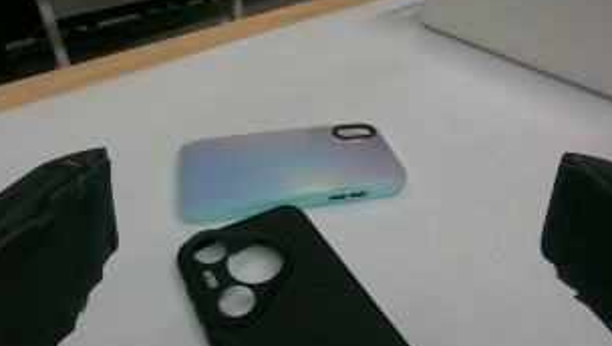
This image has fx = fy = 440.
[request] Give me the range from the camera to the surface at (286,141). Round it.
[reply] 12 inches
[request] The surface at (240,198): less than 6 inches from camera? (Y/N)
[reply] N
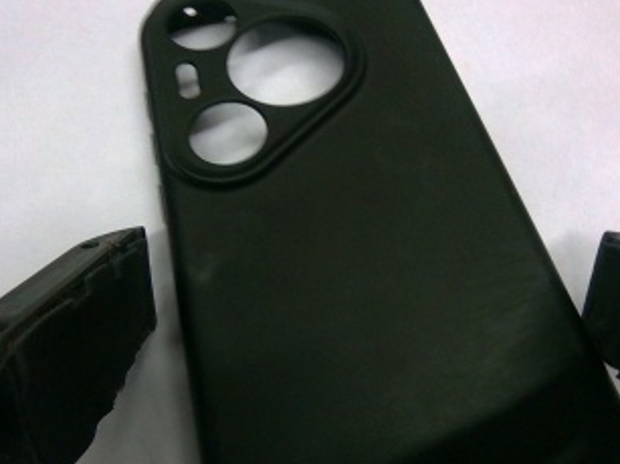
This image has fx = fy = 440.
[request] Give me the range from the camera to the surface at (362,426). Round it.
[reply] 3 inches
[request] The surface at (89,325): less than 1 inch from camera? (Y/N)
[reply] N
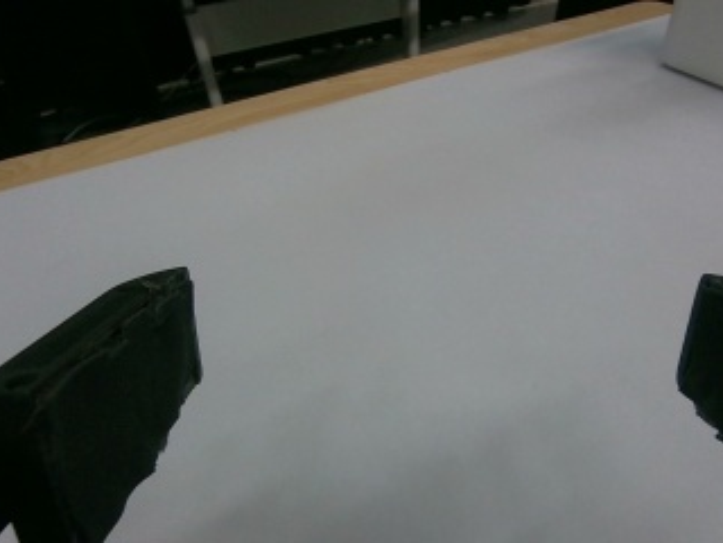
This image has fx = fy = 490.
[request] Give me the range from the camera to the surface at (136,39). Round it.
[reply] 56 inches
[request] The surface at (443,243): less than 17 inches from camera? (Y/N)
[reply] Y
